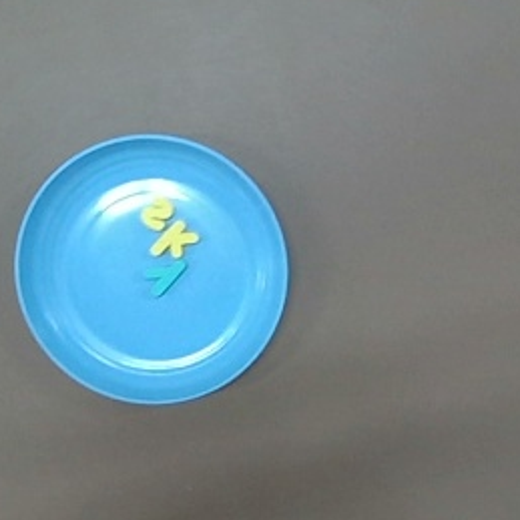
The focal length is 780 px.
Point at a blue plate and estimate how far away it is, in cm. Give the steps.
Location: (151, 257)
Edges: (17, 269), (286, 269)
Apparent size = 286 - 17 = 269 px
Physical size ~ 19.7 cm
Distance from the camera = focal length * physical size / apparent size = 780 * 19.7 / 269 = 57.1 cm
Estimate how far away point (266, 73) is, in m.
0.574
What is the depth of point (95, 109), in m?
0.570
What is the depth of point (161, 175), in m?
0.574
